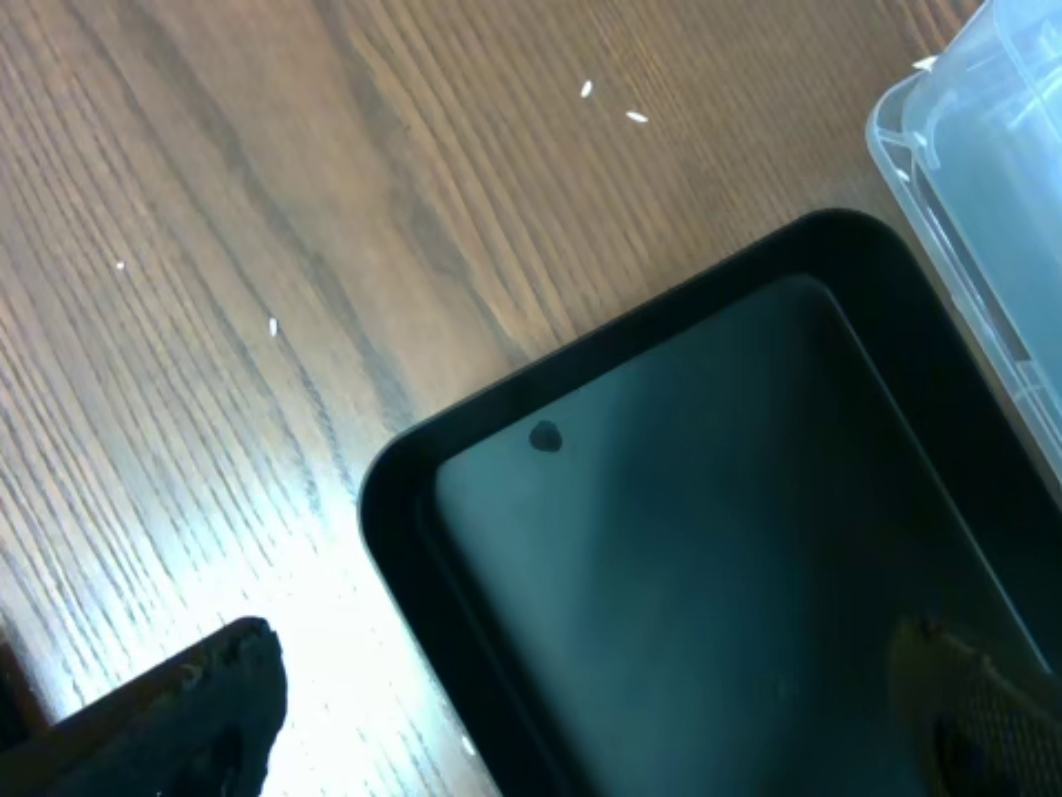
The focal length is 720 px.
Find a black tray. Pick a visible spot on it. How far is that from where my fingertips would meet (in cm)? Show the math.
Where the fingertips would meet: pixel (575, 655), depth ≈ 9.5 cm
Black tray: pixel (662, 528), depth ≈ 25.2 cm
Ahead = object depth - fingertip depth = 25.2 - 9.5 = 15.7 cm
Right of the fingertips ≈ 2.9 cm
Down from the fingertips ≈ 1.1 cm
Distance = √(ahead² + right² + down²) = √(15.7² + 2.9² + 1.1²) = 16.0 cm
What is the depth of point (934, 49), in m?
0.280
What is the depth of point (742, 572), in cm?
25.3
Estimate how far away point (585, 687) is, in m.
0.246
